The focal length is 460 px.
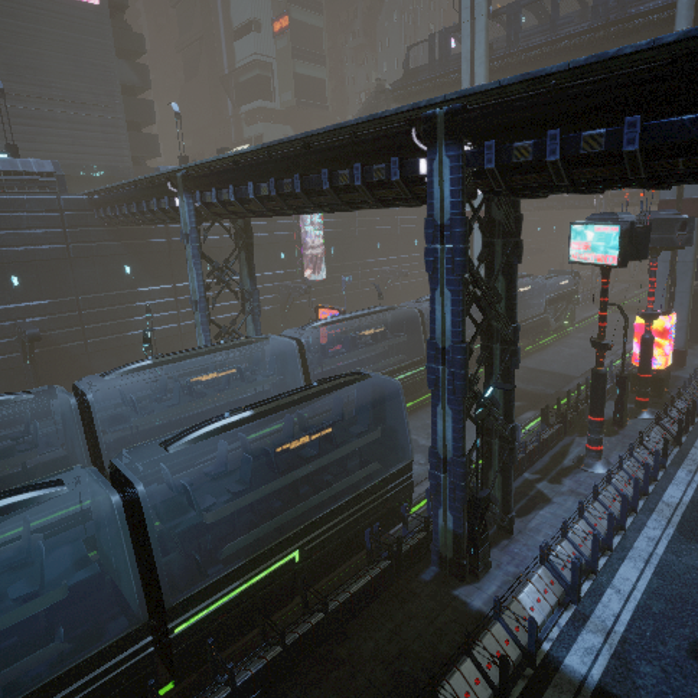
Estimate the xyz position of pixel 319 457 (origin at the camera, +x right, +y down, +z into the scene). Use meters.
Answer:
(-0.79, 3.04, 13.33)

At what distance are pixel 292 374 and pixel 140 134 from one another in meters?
35.0

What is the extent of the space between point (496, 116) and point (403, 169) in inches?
110

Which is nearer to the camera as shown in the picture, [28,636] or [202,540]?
[28,636]

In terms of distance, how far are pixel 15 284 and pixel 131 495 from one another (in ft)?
77.7

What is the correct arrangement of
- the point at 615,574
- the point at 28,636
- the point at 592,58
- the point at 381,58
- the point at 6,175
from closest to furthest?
the point at 592,58, the point at 28,636, the point at 615,574, the point at 6,175, the point at 381,58

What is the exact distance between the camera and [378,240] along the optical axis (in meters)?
46.5

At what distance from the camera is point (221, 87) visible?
61386 mm

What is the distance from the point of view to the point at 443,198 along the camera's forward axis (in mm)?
10474

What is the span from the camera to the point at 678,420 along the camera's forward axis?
18.4 metres

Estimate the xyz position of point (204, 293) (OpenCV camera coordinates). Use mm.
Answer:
(-6338, -2529, 20736)

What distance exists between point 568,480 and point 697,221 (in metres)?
18.8

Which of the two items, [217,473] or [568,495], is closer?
[217,473]

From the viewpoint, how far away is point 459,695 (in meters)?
9.28

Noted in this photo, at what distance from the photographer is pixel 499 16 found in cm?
3450

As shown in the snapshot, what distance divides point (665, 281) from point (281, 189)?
24705mm

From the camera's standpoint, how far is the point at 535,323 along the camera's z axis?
34.6m

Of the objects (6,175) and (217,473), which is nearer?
(217,473)

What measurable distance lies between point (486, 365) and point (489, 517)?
433 cm

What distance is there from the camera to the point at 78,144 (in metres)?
37.5

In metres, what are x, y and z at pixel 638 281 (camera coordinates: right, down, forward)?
(39.93, -9.36, 60.78)

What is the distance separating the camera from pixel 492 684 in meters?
9.57

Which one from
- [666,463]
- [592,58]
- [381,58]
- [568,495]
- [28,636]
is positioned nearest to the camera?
[592,58]
